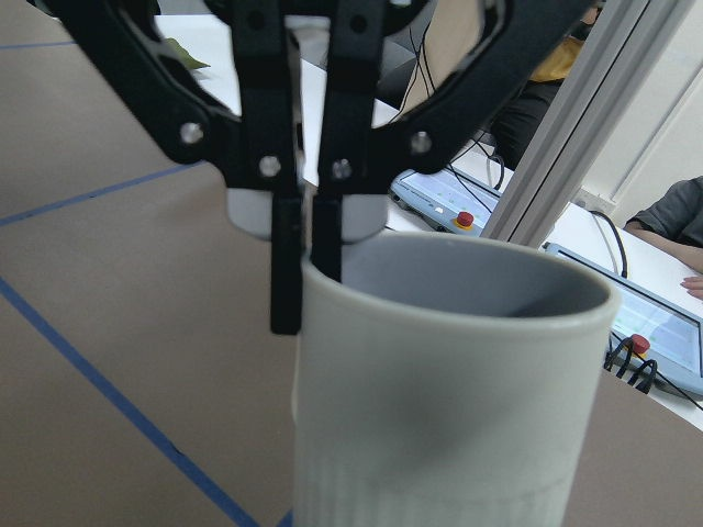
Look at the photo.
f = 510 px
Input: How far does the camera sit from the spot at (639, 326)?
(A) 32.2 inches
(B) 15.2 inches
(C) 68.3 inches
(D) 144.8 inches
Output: A
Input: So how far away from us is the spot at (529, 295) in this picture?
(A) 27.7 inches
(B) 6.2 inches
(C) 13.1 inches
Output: B
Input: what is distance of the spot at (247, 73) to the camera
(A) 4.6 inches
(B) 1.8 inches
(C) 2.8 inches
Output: A
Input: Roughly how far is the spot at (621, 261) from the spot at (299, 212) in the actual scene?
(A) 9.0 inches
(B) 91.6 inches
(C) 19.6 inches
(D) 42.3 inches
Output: D
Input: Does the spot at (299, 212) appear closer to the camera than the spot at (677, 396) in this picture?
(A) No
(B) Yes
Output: B
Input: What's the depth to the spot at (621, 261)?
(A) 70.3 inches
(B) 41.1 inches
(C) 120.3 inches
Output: B
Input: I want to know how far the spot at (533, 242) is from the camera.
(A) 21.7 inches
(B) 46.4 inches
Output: A
